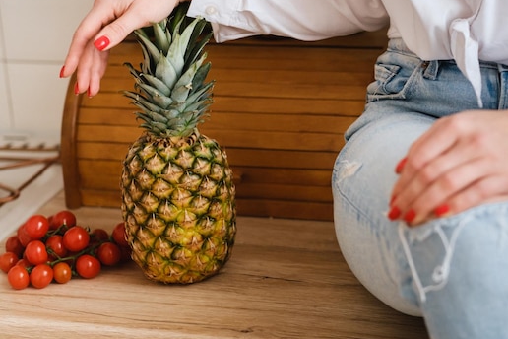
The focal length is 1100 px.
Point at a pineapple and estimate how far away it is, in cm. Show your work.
Location: (176, 160)
Edges: (174, 10), (182, 282)
Span in the image = sqrt((182 - 174)**2 + (282 - 10)**2) = 272 px
Actual span ~ 26.7 cm
Depth = focal length * actual span / span in the image = 1100 * 26.7 / 272 = 108.0 cm
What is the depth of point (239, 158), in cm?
127.9
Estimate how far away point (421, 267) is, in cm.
84.2
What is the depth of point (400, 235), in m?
0.85
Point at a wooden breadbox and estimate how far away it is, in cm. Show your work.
Location: (244, 117)
Edges: (61, 150), (362, 102)
Span in the image = sqrt((362 - 61)**2 + (150 - 102)**2) = 305 px
Actual span ~ 35.6 cm
Depth = focal length * actual span / span in the image = 1100 * 35.6 / 305 = 128.4 cm
